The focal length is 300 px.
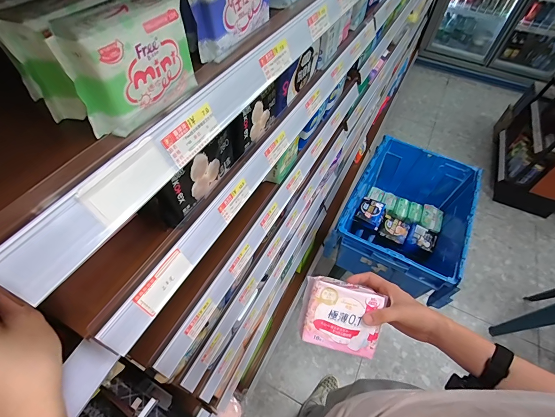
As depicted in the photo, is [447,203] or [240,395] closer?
[240,395]

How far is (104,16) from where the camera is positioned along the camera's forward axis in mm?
188

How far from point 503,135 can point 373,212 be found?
1628 mm

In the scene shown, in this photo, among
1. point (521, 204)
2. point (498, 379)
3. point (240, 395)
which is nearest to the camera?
point (498, 379)

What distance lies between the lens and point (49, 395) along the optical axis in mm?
243

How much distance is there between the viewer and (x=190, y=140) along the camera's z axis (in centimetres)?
26.9

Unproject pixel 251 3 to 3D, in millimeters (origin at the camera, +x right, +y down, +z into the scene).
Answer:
(-28, -218, 317)

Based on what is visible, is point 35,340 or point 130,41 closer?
point 130,41

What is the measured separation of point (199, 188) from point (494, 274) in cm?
198.8

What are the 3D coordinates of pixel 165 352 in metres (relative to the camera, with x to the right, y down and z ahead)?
(-0.166, 0.213, 0.440)

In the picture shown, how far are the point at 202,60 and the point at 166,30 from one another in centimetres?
8.9

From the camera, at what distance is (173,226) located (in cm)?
35.3

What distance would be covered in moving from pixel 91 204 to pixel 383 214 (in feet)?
4.004

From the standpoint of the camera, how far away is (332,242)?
1.102 metres

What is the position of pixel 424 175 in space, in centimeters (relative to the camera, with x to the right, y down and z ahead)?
(66.1, -14.9, 133.7)

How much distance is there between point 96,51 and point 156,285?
0.233 metres

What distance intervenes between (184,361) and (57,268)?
0.417 meters

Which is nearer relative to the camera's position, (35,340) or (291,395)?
(35,340)

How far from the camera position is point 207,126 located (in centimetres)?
28.3

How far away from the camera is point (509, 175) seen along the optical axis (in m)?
1.881

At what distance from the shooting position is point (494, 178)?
81.40 inches

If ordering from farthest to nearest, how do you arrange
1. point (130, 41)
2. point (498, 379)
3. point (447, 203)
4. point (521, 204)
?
1. point (521, 204)
2. point (447, 203)
3. point (498, 379)
4. point (130, 41)

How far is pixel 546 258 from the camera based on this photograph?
1.798 m
